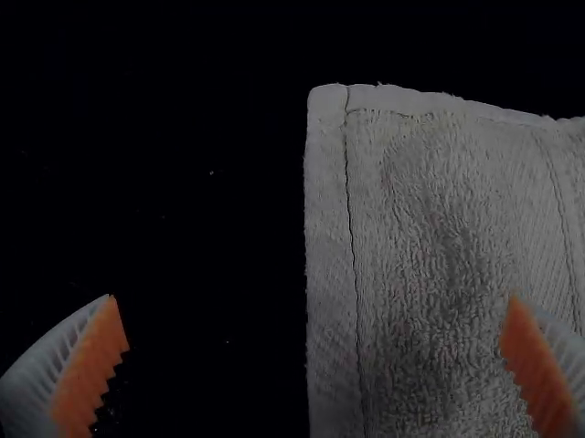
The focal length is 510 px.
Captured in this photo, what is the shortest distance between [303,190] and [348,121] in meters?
0.03

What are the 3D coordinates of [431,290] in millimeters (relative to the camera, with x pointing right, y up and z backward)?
(32, -18, -139)

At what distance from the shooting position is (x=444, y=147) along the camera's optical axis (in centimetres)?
15.5

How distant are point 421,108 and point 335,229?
2.12 inches

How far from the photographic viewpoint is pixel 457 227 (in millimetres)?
144

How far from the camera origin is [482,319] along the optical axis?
135 millimetres

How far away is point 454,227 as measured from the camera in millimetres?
144

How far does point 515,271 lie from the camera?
5.57 inches

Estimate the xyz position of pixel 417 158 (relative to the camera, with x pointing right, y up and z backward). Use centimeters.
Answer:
(3.0, 2.2, -15.3)

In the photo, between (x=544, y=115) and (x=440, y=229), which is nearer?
(x=440, y=229)

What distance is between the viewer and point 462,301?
0.449ft

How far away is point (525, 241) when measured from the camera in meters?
0.14

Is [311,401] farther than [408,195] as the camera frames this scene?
No

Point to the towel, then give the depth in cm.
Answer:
(439,247), 14.3 cm

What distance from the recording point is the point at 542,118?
0.17 meters

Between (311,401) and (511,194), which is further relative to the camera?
(511,194)

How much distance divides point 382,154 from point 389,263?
3.5 centimetres

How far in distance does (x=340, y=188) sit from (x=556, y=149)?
0.08 meters
